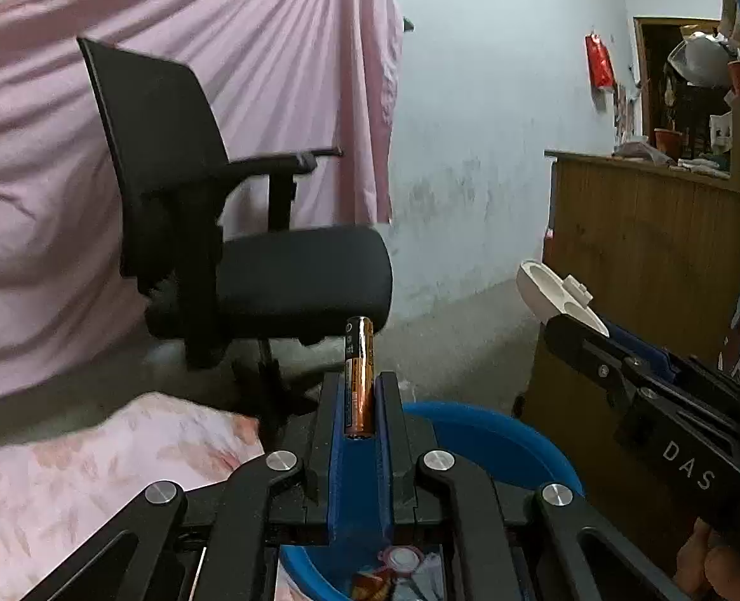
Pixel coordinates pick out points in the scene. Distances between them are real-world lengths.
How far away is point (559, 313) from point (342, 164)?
1072mm

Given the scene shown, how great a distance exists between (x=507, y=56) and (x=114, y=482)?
1.99 m

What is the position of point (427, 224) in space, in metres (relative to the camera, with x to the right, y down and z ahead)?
(0.226, -0.292, 1.488)

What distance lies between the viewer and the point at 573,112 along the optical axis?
195.2 centimetres

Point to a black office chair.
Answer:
[251, 238]

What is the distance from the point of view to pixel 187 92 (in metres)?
0.73

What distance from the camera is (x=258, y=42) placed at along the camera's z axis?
87.2 centimetres

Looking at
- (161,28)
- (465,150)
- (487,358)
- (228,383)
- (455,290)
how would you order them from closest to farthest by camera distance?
(161,28)
(228,383)
(487,358)
(465,150)
(455,290)

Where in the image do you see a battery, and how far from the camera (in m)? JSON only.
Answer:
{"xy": [359, 365], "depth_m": 0.130}

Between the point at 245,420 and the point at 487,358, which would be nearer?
the point at 245,420

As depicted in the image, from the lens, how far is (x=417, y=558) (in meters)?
0.45

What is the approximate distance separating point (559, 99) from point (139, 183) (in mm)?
2188

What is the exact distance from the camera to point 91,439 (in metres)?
0.25

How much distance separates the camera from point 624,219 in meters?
0.56

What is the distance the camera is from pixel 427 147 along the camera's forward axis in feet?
4.50

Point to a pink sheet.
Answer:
[3,162]

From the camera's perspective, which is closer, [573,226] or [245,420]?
[245,420]

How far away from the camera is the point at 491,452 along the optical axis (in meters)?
0.39

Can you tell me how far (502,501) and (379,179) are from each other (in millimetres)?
1118

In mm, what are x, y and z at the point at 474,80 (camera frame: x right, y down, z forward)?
(447, -918, 1410)

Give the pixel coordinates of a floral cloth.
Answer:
(35, 504)
